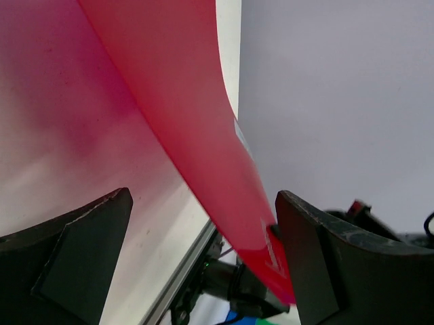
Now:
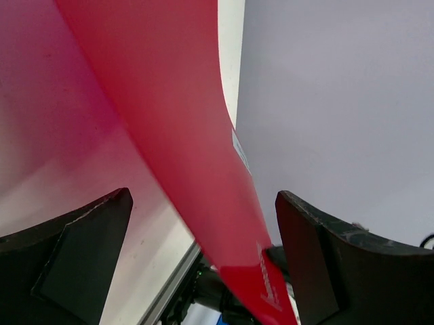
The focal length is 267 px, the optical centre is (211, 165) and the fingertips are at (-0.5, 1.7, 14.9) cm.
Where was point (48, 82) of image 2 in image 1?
[50, 76]
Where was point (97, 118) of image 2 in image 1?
[99, 111]
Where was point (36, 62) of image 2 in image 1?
[39, 57]
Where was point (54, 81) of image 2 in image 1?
[56, 74]
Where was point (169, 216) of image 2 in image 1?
[175, 202]
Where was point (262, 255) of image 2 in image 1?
[266, 230]
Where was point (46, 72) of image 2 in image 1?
[48, 66]
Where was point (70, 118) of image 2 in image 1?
[72, 111]
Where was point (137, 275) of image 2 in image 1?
[144, 264]
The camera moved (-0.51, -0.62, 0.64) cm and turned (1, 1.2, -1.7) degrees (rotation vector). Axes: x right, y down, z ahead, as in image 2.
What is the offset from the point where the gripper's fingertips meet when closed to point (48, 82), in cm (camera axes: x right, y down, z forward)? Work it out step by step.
Same point in image 1: (50, 76)
Lens distortion: small
Without the rotation = (50, 76) rotated by (-1, -1.2, 1.7) degrees = (46, 75)
Parallax in y = 75 - 82 = -7 px, too small to triangulate
Depth ≈ 15.2 cm
Right of the camera = (x - centre x) · depth / focal length = (48 - 211) · 15.2 / 267 = -9.3 cm
Down from the camera = (y - centre y) · depth / focal length = (82 - 165) · 15.2 / 267 = -4.7 cm
From the fingertips = (right, down, depth) - fingertips = (-9.3, -4.7, 15.2) - (-0.5, 1.7, 14.9) = (-8.8, -6.4, 0.3) cm
Between the fingers? no
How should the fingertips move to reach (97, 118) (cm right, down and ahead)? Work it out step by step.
Same point in image 1: (99, 111)
Lens distortion: small
Without the rotation = (99, 111) rotated by (-1, -1.2, 1.7) degrees = (94, 112)
Parallax in y = 112 - 118 = -6 px, too small to triangulate
Depth ≈ 19.3 cm
Right of the camera = (x - centre x) · depth / focal length = (97 - 211) · 19.3 / 267 = -8.2 cm
Down from the camera = (y - centre y) · depth / focal length = (118 - 165) · 19.3 / 267 = -3.4 cm
From the fingertips = (right, down, depth) - fingertips = (-8.2, -3.4, 19.3) - (-0.5, 1.7, 14.9) = (-7.7, -5.1, 4.4) cm
Between the fingers? no
